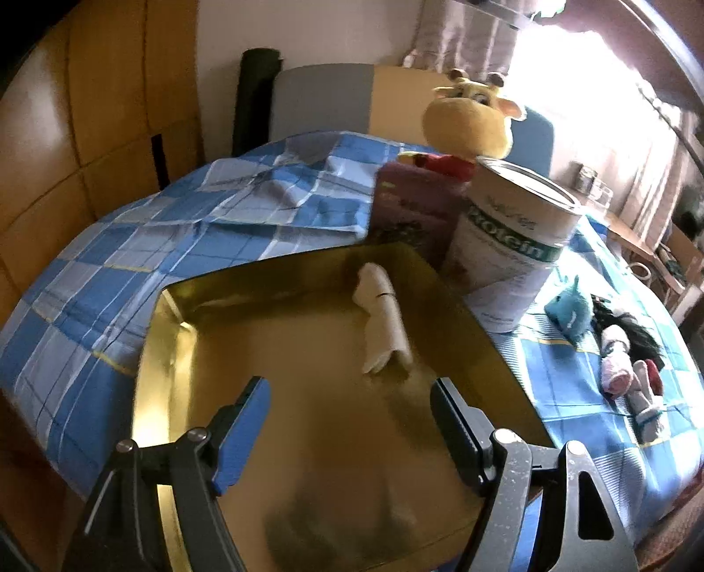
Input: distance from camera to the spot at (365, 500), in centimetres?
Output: About 15.4 centimetres.
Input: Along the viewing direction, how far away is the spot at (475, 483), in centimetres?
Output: About 6.1 centimetres.
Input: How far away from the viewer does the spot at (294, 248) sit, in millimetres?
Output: Approximately 363 millimetres.
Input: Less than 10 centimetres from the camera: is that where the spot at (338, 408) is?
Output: no
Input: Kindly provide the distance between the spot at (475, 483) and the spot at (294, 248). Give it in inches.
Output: Just about 13.7 inches.
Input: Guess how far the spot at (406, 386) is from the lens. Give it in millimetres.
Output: 223 millimetres, roughly.
